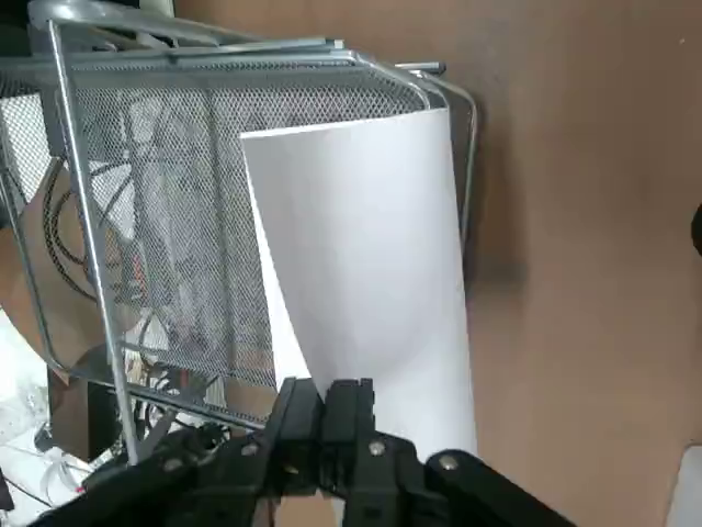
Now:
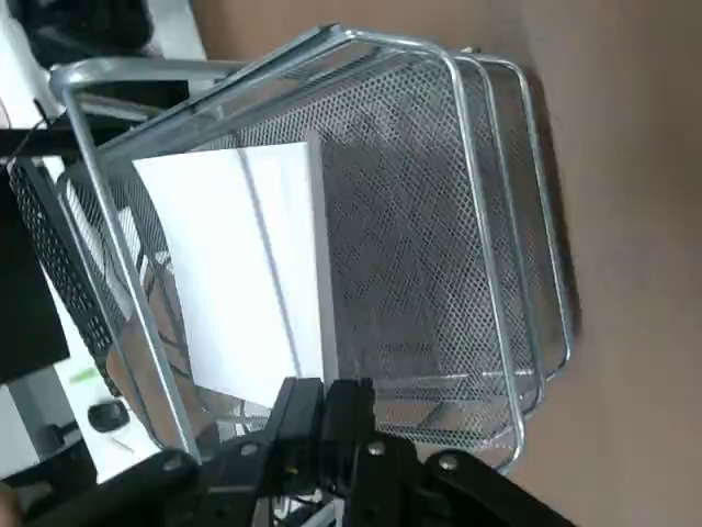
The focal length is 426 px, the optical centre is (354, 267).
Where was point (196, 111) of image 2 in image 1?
[176, 62]
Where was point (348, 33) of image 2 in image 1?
[349, 53]
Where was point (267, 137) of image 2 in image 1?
[240, 106]
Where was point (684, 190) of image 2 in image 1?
[564, 235]
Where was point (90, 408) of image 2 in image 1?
out of view
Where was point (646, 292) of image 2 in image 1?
[516, 305]
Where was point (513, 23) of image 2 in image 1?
[479, 54]
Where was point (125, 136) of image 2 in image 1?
[83, 57]
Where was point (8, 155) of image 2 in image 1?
out of view
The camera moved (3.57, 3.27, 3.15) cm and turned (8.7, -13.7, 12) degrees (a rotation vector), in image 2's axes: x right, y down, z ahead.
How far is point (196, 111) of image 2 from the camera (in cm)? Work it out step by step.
Match in image 1: (176, 62)
Lens distortion: small
Without the rotation = (176, 62) rotated by (-8.7, 13.7, -12) degrees = (265, 174)
Disparity in x = 265 − 196 = 69 px
Pixels from centre = 265 − 354 = -89 px
Depth = (focal length × move right − pixels from centre × move ahead) ÷ disparity = (426 × 3.57 − (-89) × 3.15) ÷ 69 = (1520.82 − (-280.35)) ÷ 69 = 1801.17 ÷ 69 = 26.1 cm
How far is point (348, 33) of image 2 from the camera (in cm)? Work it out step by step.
Match in image 1: (349, 53)
Lens distortion: small
Without the rotation = (349, 53) rotated by (-8.7, 13.7, -12) degrees = (413, 121)
Disparity in y = 121 − 33 = 88 px
Pixels from centre = 121 − 267 = -146 px
Depth = (focal length × move down − pixels from centre × move ahead) ÷ disparity = (426 × 3.27 − (-146) × 3.15) ÷ 88 = (1393.02 − (-459.9)) ÷ 88 = 1852.92 ÷ 88 = 21.1 cm
